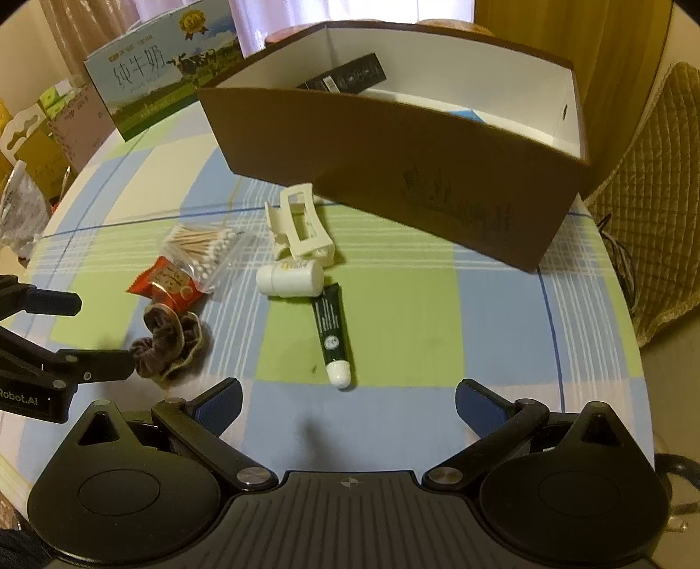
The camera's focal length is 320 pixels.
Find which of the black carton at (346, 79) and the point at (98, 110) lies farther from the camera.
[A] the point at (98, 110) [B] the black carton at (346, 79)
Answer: A
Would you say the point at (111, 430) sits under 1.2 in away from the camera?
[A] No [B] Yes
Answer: A
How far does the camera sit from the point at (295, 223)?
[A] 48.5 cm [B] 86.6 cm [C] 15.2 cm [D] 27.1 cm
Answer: D
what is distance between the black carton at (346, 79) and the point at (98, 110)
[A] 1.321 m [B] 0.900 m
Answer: A
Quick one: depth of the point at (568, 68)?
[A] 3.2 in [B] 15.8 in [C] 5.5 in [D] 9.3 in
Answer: D
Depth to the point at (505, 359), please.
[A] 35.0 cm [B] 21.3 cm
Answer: B
